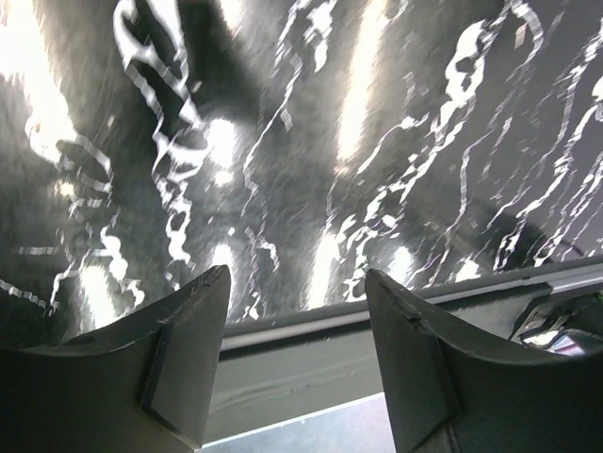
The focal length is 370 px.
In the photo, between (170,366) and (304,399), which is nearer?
(170,366)

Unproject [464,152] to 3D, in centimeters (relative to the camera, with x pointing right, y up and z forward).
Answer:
(10.8, 5.2, 24.3)

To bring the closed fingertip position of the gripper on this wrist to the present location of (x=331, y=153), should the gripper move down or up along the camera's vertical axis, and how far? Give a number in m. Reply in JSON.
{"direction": "up", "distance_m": 0.062}

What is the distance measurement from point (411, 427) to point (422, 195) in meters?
0.18

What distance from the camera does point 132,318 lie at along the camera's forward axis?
0.09 m

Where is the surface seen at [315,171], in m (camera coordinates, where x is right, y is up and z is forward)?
(0.007, 0.034, 0.211)

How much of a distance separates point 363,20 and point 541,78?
136 mm

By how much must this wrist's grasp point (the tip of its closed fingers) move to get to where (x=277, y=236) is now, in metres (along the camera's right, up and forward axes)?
(-0.014, 0.015, 0.080)

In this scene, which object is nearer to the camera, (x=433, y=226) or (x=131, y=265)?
(x=131, y=265)

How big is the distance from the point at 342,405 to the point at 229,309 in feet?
0.72

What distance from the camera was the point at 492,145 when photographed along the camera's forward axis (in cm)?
24.9

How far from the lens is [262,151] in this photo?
0.629 ft

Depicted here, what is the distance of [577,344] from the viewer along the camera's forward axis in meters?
0.49

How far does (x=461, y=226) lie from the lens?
0.954 ft

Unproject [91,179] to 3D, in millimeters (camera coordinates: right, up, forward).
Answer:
(-98, 23, 170)

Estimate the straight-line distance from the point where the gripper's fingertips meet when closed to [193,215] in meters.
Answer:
0.08

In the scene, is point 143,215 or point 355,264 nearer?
point 143,215

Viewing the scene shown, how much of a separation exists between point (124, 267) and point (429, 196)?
0.20m

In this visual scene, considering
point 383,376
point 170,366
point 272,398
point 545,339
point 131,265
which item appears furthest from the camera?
point 545,339

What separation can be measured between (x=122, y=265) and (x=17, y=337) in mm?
75

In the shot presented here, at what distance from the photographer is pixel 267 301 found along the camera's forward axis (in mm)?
262

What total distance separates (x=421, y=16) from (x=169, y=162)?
0.14 meters

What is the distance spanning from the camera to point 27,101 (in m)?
0.14

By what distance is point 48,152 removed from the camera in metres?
0.16

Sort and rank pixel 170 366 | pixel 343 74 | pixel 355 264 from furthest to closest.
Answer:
pixel 355 264, pixel 343 74, pixel 170 366

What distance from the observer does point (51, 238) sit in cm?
17.9

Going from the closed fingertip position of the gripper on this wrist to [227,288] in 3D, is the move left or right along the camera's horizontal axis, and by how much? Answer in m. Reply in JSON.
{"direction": "left", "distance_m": 0.028}
